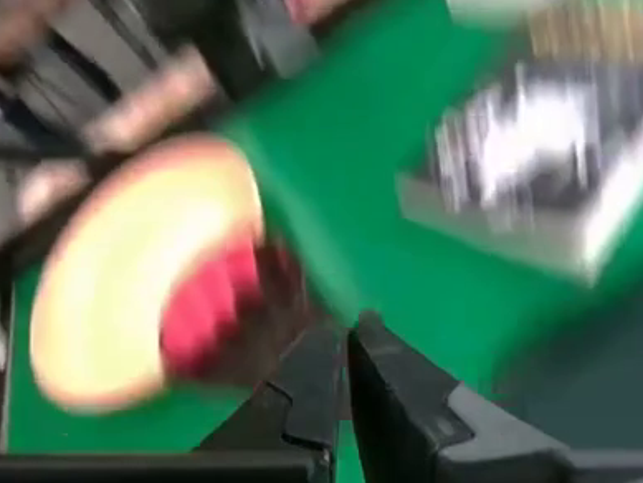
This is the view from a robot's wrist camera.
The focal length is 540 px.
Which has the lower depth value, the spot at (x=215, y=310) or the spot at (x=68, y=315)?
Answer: The spot at (x=215, y=310)
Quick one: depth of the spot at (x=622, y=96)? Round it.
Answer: 33 cm
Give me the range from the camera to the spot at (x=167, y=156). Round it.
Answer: 53 cm
